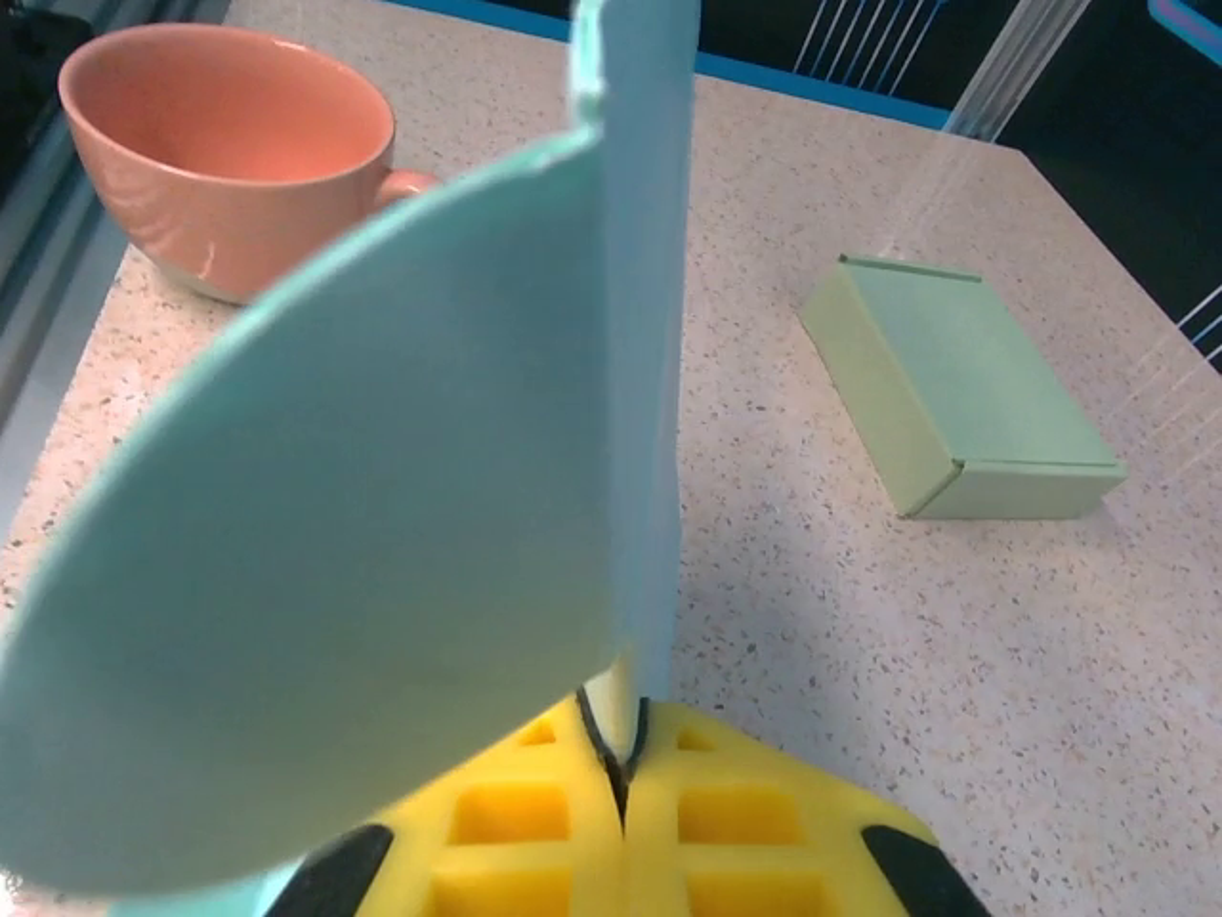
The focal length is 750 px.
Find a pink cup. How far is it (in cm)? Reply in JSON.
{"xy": [230, 144], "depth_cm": 33.6}
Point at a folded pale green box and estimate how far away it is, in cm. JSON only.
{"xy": [955, 392], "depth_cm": 36.4}
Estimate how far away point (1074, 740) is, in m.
0.30
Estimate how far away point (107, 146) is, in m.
0.25
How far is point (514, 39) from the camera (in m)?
0.58
